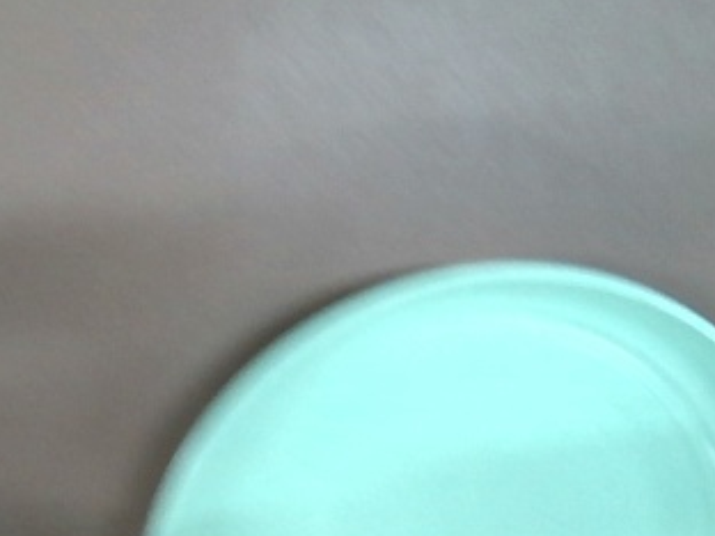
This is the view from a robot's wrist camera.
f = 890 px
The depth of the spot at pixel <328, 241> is 25.2 cm.
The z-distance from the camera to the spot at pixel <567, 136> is 26.1 cm.
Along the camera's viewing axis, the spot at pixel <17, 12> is 23.0 cm out.
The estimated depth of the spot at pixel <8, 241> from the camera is 23.5 cm.
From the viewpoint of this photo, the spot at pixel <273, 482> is 25.2 cm away.
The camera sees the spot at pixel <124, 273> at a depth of 24.2 cm.
